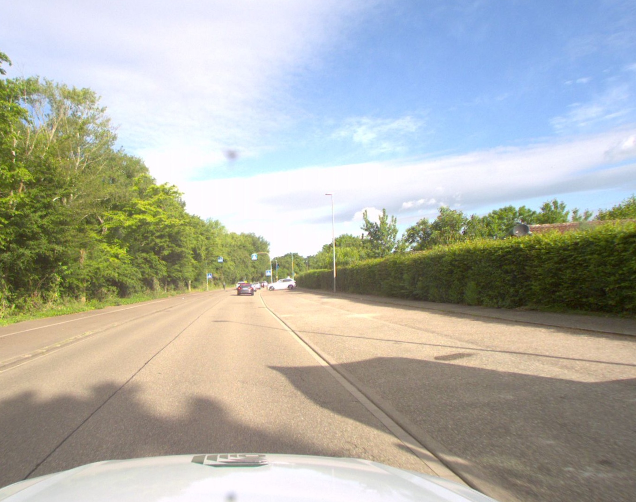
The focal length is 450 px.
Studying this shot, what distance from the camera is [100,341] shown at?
12829 millimetres

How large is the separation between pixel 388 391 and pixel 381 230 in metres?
31.8

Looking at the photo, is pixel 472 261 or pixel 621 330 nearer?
pixel 621 330

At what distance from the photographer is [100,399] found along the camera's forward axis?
5713mm

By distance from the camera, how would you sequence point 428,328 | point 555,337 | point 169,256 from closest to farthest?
point 555,337, point 428,328, point 169,256

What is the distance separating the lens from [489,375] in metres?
7.12

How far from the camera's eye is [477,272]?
701 inches

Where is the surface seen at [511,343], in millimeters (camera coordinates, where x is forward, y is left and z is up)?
(9418, -3497, -1766)

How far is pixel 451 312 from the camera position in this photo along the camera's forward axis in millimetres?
16244

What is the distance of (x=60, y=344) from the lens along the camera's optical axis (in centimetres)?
1171

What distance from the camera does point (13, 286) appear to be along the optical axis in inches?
805

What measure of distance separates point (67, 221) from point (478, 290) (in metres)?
20.8

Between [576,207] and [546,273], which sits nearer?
[546,273]

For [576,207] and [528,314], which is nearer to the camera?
[528,314]

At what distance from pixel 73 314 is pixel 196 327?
1086 cm

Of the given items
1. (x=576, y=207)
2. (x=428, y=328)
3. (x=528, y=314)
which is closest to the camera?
(x=428, y=328)

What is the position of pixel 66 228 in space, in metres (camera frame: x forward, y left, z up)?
(20.53, 12.50, 1.20)

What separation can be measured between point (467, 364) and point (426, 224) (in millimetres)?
19365

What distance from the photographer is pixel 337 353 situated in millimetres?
9457

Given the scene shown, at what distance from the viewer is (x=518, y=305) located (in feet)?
51.4

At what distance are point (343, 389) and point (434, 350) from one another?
3166 millimetres

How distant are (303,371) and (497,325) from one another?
6305 mm

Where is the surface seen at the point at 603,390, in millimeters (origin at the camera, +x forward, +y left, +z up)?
(6084, -3251, -1648)
